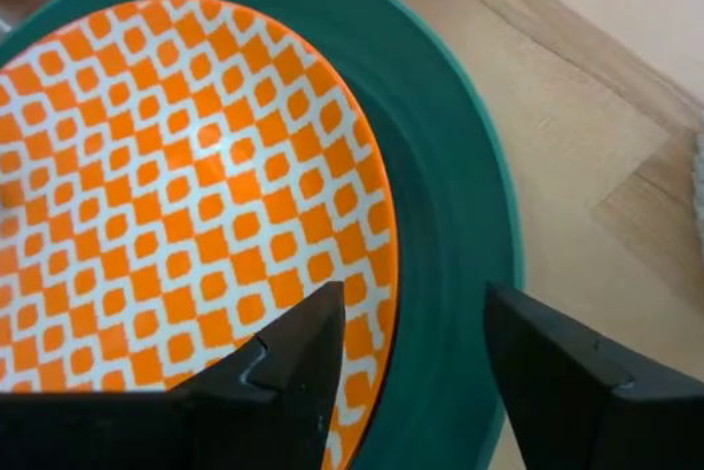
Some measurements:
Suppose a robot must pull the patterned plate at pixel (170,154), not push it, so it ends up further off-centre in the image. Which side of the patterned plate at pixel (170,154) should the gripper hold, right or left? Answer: Left.
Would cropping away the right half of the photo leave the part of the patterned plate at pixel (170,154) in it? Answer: Yes.
